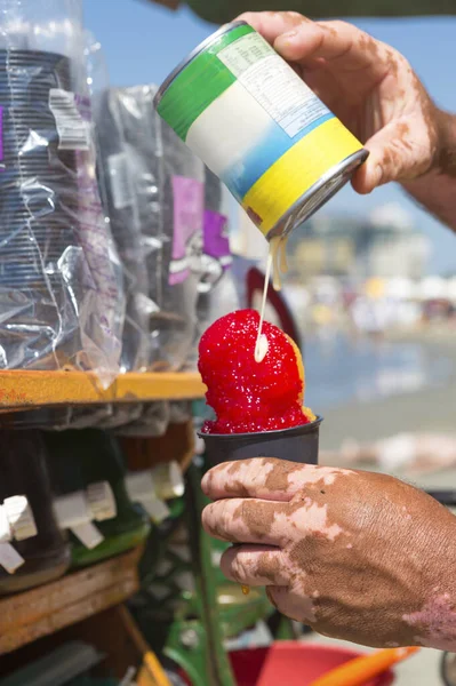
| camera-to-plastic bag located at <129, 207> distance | 44.1 inches |
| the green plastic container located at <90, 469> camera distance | 43.1 inches |
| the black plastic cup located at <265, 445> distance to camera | 34.4 inches |
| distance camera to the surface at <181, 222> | 45.6 inches |
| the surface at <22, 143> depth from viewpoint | 38.7 inches |
